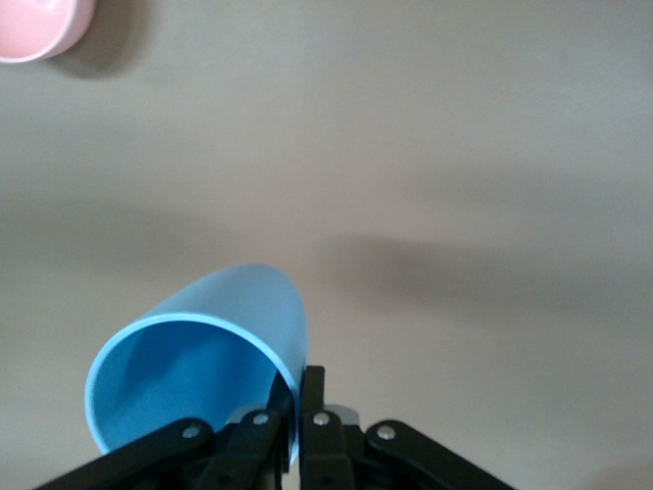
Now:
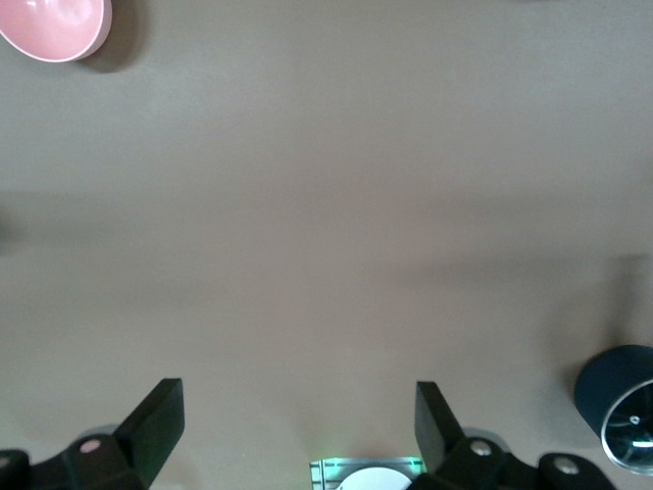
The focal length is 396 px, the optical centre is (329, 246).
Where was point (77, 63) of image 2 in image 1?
[43, 64]
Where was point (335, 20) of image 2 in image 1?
[411, 66]
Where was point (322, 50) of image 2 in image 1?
[385, 104]
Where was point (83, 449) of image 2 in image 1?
on the gripper
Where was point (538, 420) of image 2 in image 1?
out of view
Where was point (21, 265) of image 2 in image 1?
out of view
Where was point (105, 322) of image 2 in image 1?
[52, 375]
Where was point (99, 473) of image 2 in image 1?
on the gripper
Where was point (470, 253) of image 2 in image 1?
[522, 390]
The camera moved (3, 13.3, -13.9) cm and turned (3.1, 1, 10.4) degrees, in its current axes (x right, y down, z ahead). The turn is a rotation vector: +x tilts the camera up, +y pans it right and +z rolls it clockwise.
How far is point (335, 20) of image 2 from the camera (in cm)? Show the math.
In image 1: (411, 66)
Lens distortion: small
Without the rotation = (411, 66) rotated by (-3.1, -1, -10.4) degrees = (371, 81)
Shift in y = 81 − 20 = 61 px
Pixels from centre = 81 − 246 = -165 px
Depth = (focal length × move down − pixels from centre × move ahead) / shift = (396 × 13.3 − (-165) × (-13.9)) / 61 = (5266.8 − 2293.5) / 61 = 2973.3 / 61 = 48.7 cm
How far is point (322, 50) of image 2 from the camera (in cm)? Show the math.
In image 1: (385, 104)
Lens distortion: small
Without the rotation = (385, 104) rotated by (-3.1, -1, -10.4) degrees = (353, 121)
Shift in y = 121 − 50 = 71 px
Pixels from centre = 121 − 246 = -125 px
Depth = (focal length × move down − pixels from centre × move ahead) / shift = (396 × 13.3 − (-125) × (-13.9)) / 71 = (5266.8 − 1737.5) / 71 = 3529.3 / 71 = 49.7 cm
